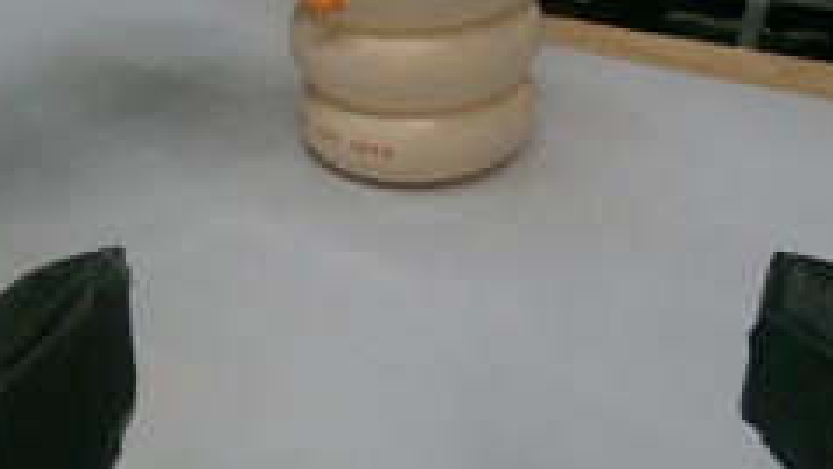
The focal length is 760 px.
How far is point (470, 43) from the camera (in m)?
0.274
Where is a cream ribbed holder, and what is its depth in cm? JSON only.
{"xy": [418, 15], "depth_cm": 26.4}
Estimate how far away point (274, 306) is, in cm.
25.5
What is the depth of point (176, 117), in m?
0.375
